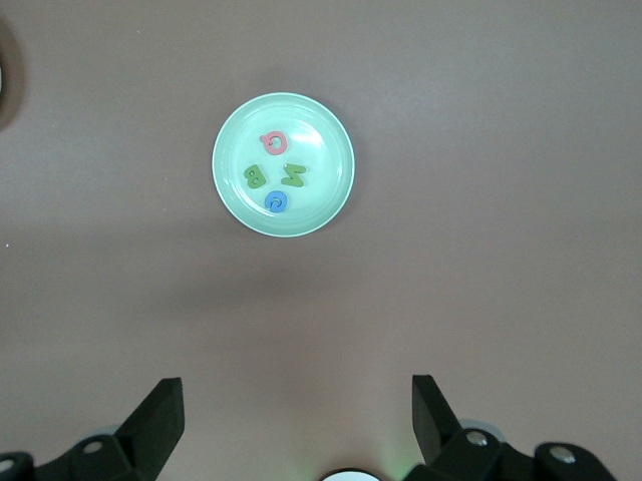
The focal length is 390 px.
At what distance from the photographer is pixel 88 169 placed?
1.865ft

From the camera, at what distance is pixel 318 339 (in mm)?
623

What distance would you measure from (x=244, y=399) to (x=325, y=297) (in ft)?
0.748

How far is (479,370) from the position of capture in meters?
0.631

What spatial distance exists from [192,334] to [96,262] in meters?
0.185

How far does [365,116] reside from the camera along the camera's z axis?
0.547 metres

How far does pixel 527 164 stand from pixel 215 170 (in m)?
0.446

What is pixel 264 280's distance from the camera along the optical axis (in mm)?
602

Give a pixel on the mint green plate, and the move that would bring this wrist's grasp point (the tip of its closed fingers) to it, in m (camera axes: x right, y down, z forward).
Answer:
[327,151], offset (0.017, -0.188, 0.389)

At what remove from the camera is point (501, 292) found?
1.973 ft

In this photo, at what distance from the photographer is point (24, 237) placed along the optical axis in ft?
1.948

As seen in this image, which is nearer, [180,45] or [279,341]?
[180,45]

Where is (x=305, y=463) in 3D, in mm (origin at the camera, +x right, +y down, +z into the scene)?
(-31, 388, 676)

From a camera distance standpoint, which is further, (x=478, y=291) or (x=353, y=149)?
(x=478, y=291)

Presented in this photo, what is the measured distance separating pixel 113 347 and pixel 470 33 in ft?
2.354

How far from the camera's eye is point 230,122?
0.529 m

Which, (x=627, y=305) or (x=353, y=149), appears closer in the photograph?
(x=353, y=149)

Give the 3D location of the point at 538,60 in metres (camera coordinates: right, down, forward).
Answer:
(0.294, -0.249, 0.526)
